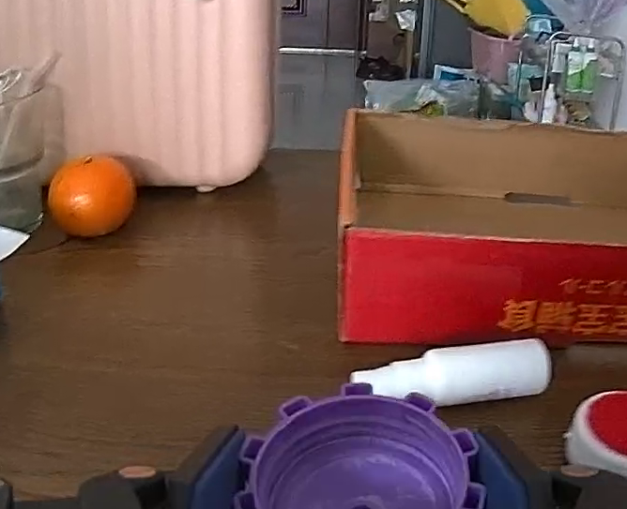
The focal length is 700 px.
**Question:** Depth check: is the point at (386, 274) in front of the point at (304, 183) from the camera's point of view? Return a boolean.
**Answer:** true

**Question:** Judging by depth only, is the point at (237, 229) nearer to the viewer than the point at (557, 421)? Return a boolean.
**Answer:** false

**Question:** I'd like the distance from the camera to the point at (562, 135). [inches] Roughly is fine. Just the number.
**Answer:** 21

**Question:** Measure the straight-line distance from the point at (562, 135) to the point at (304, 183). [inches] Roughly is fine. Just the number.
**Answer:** 9

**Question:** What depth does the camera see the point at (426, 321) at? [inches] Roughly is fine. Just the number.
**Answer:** 15

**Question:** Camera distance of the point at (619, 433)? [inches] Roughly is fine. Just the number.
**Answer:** 11

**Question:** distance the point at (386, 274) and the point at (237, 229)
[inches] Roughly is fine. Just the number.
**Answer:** 7

